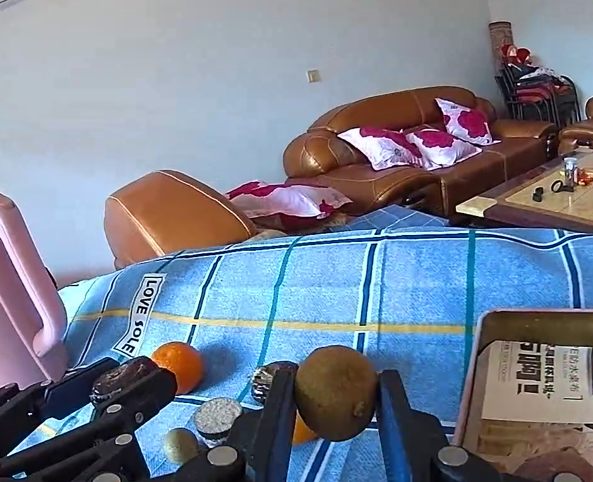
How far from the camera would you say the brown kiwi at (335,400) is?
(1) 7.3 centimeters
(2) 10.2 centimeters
(2)
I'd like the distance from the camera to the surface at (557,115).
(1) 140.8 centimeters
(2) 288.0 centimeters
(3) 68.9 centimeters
(2)
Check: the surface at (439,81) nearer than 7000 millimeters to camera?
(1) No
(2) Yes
(2)
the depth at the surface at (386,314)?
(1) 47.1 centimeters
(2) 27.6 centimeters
(2)
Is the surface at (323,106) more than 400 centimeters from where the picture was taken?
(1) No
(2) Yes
(1)
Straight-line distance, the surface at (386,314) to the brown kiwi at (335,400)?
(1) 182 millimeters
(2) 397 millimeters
(1)
